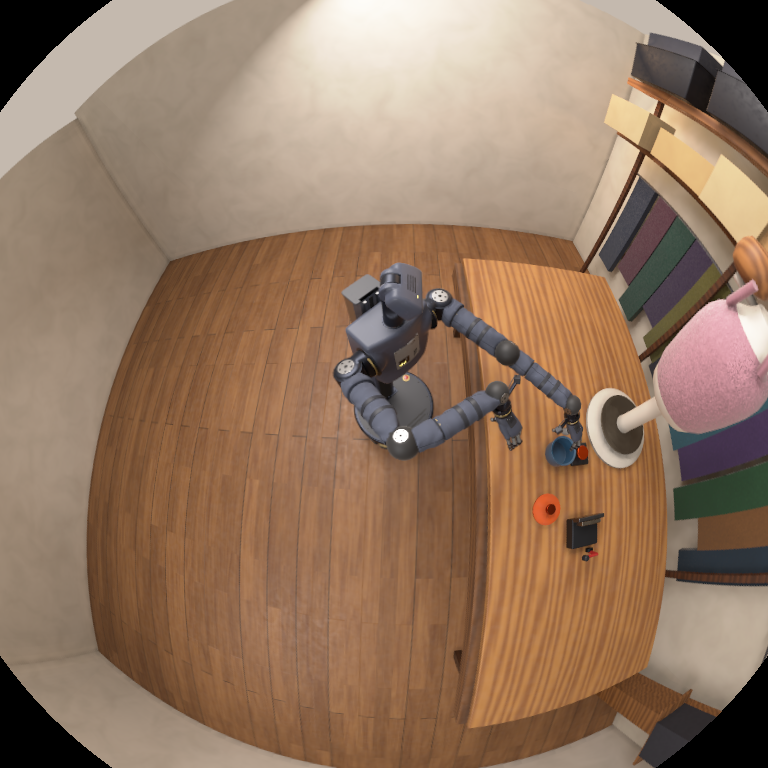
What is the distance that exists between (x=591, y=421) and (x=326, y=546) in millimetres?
1819

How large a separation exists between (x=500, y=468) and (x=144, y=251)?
4834mm

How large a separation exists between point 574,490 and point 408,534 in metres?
1.13

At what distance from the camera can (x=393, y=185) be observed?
2.55m

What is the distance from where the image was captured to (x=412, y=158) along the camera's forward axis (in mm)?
2227

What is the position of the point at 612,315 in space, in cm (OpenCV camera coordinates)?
(152.0, -45.6, 141.9)

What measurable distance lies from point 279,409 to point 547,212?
362.7cm

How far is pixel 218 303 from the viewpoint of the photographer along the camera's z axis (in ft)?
9.00

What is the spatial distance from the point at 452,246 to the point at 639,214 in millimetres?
2035

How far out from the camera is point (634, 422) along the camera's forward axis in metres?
0.96

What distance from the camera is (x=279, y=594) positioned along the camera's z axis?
1.58 meters

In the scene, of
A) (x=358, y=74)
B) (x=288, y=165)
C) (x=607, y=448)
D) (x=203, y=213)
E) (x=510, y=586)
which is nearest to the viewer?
(x=510, y=586)

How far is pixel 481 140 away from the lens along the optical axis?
6.347 ft

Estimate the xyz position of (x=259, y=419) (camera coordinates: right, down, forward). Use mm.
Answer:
(-1015, 289, 2150)

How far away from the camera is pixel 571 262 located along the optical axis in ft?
8.83

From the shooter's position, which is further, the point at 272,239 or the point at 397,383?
the point at 272,239

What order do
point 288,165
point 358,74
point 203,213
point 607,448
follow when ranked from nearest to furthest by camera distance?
point 607,448 → point 358,74 → point 288,165 → point 203,213

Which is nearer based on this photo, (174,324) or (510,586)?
(510,586)

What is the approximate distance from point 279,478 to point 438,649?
1.75 m

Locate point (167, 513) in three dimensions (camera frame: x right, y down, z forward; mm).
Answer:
(-1938, 1159, 1832)

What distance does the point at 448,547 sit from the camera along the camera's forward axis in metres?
1.68

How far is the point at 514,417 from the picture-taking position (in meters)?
0.83

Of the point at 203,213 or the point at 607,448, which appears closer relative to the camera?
the point at 607,448
